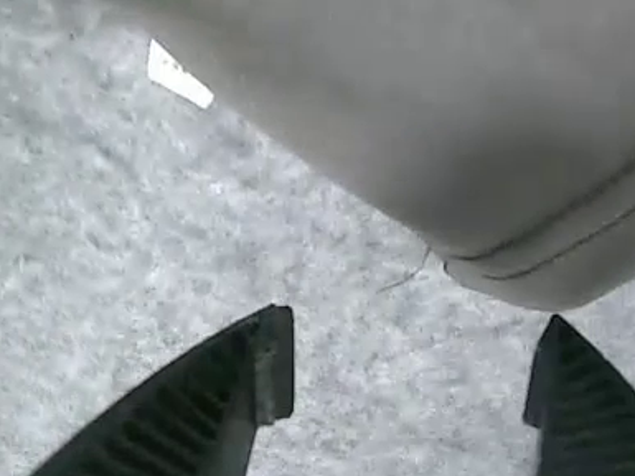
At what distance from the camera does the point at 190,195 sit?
0.17m

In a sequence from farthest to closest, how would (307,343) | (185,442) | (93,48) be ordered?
(307,343) → (93,48) → (185,442)

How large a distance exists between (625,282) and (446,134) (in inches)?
2.30

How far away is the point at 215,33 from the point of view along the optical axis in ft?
0.49

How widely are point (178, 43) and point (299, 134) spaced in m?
0.03

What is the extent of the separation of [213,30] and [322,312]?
77mm

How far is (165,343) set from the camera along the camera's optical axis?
0.20 meters

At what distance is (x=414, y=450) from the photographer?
21.8 centimetres

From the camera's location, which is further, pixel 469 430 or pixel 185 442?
pixel 469 430

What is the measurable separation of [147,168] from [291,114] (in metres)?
0.04

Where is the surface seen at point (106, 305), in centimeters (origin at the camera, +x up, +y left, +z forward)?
(-1.8, 5.5, 19.6)

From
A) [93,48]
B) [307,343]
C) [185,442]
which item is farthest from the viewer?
[307,343]

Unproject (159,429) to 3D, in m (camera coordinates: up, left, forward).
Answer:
(-0.025, 0.021, 0.100)

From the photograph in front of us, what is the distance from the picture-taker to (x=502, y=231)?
0.559 ft

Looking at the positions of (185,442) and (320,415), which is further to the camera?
(320,415)

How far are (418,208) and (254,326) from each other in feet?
0.19

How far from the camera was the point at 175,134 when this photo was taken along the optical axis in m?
0.17

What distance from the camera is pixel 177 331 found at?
0.20 m

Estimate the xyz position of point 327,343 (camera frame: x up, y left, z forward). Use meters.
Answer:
(-0.028, -0.003, 0.198)

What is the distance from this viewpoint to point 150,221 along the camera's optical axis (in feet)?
0.59

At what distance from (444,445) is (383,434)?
18mm

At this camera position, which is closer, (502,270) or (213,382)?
(213,382)

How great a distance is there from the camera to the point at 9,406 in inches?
8.68
